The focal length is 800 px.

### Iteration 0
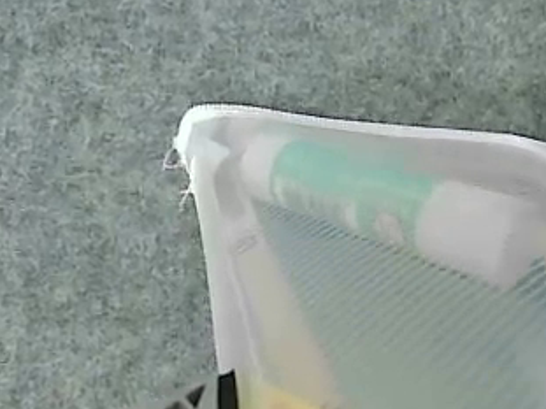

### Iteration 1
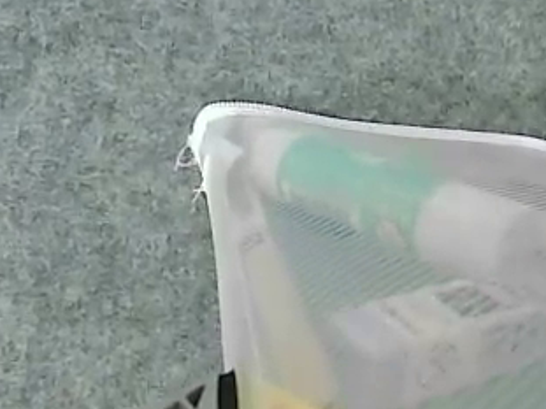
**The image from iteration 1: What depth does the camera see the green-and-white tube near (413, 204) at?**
~23.1cm

